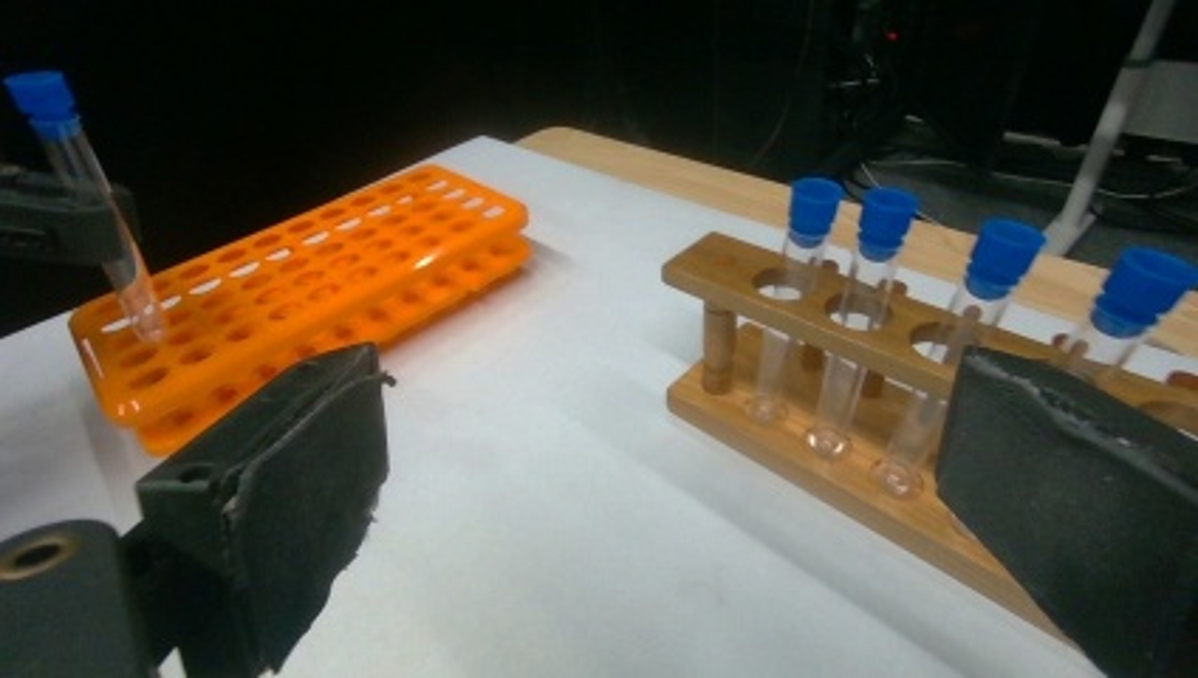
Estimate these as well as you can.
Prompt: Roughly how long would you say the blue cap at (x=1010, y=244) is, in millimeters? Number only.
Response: 24

